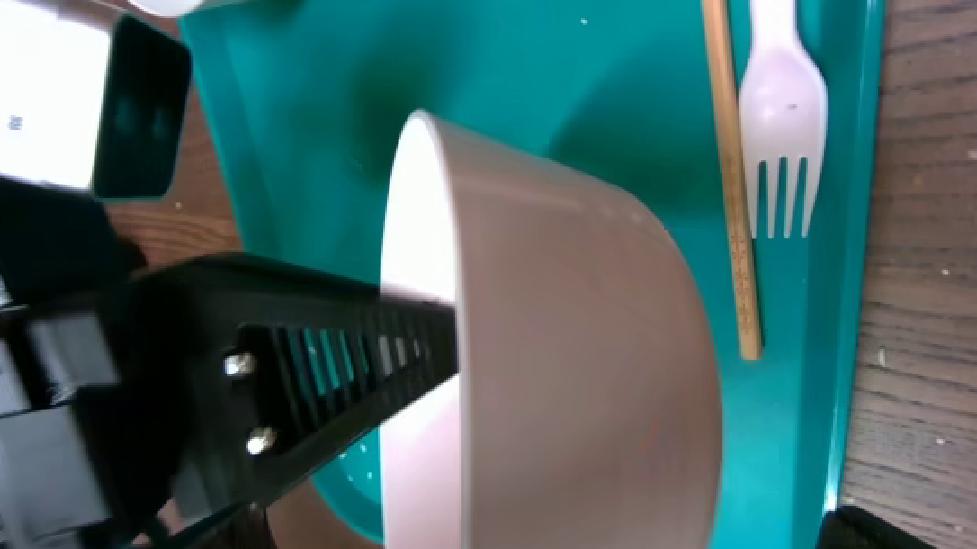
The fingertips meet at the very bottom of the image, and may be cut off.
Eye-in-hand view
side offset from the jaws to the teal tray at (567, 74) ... Right: 0.008 m
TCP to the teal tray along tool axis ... 0.155 m
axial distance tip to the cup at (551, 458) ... 0.011 m
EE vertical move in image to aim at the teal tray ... Up
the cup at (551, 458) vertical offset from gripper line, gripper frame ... Up: 0.007 m
